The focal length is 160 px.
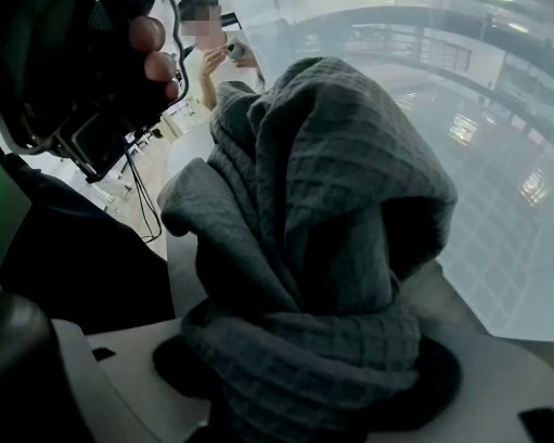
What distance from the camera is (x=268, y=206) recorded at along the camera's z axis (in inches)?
3.75

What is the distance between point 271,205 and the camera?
9.5 cm

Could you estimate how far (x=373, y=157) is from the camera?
0.060m

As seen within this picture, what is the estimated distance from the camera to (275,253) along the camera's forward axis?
0.093m

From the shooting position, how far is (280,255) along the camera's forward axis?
0.092 meters
